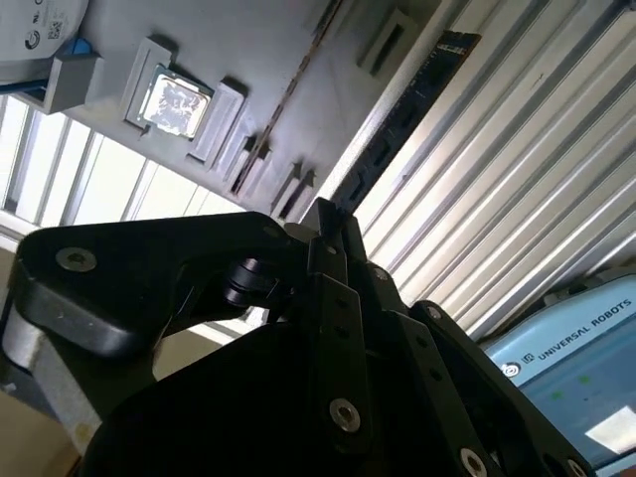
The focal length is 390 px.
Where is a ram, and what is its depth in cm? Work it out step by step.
Position in the image: (407, 110)
Opposite edges: (340, 208), (463, 33)
Apparent span = √((463 - 340)² + (208 - 33)²) = 214 px
Real span ≈ 7.3 cm
Distance from the camera = focal length · real span / apparent span = 390 · 7.3 / 214 = 13.3 cm
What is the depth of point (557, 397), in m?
0.347
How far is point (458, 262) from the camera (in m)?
0.316
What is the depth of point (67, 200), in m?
0.290
